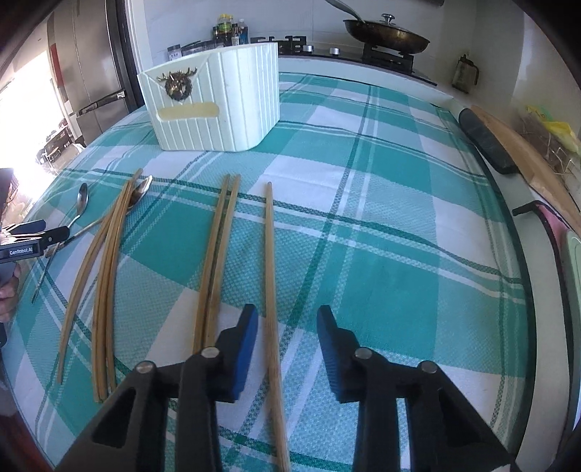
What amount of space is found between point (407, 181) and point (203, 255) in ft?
0.72

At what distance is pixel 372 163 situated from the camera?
0.23 m

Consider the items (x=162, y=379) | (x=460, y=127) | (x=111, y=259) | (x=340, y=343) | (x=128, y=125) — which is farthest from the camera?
(x=128, y=125)

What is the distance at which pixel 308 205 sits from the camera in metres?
0.19

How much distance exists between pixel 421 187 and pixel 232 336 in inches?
9.19

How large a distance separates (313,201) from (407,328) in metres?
0.13

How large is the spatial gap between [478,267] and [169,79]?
1.205 ft

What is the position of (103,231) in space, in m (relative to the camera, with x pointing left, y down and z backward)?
(0.191, -0.021, -0.175)

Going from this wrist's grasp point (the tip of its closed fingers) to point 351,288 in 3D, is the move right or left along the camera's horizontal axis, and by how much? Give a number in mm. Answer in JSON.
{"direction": "right", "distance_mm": 43}

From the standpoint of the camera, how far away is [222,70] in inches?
6.20

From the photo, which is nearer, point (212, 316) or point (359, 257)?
point (212, 316)

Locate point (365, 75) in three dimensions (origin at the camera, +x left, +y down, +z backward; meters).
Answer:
(-0.209, -0.467, -0.430)

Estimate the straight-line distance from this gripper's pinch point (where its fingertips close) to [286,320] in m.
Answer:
0.01

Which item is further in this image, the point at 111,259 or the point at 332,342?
the point at 111,259

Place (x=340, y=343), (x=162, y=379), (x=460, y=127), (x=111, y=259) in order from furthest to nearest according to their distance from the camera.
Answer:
(x=460, y=127)
(x=111, y=259)
(x=340, y=343)
(x=162, y=379)

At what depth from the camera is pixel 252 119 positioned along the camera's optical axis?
8.59 inches

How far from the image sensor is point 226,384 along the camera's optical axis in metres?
0.06

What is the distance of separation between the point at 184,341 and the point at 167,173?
0.649 ft

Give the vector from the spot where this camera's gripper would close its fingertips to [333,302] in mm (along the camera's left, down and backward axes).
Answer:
(-29, -3, -12)

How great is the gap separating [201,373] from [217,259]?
10.2 centimetres

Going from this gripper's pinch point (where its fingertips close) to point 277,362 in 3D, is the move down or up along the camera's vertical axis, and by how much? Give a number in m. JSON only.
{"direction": "down", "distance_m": 0.029}

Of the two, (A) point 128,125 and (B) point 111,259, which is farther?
(A) point 128,125

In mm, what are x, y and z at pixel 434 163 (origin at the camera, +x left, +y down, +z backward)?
(-202, -120, -238)

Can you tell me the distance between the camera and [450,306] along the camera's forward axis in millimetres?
132

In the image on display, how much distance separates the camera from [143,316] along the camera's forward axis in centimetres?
13.4

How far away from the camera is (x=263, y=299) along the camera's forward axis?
0.14 m

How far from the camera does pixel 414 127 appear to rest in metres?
0.30
